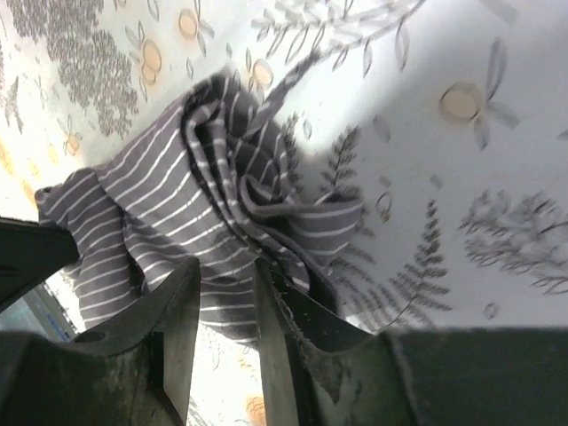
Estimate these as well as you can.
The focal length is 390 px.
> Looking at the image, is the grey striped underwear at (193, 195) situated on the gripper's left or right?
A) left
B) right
A
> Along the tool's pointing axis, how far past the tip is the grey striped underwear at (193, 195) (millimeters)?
13 millimeters
